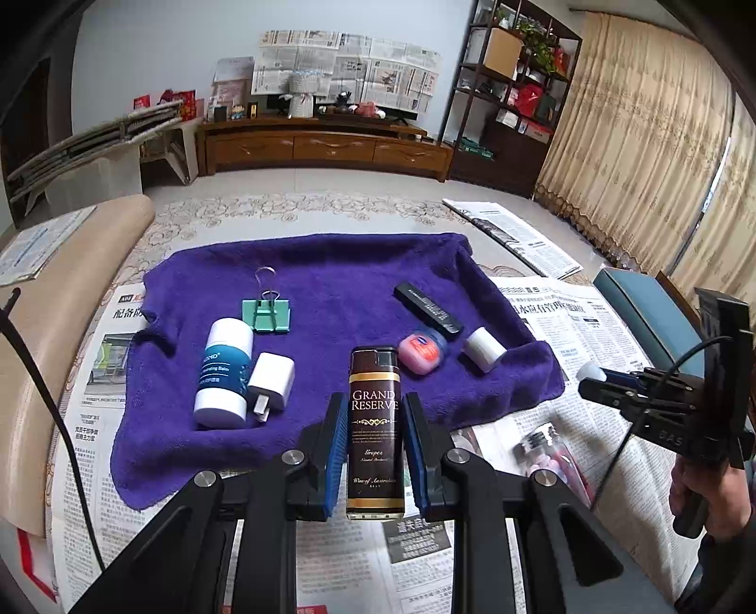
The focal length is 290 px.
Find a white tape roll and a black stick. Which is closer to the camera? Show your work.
White tape roll: at (483, 349), depth ≈ 23.5 cm
Black stick: at (427, 309), depth ≈ 27.6 cm
Compare the depths: 23.5 < 27.6
Closer: white tape roll
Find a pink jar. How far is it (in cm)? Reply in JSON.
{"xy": [421, 352], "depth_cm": 22.7}
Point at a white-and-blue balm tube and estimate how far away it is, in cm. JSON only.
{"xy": [222, 372], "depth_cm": 16.7}
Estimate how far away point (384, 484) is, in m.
0.097
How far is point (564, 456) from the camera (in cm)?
17.9
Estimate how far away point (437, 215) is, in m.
0.484
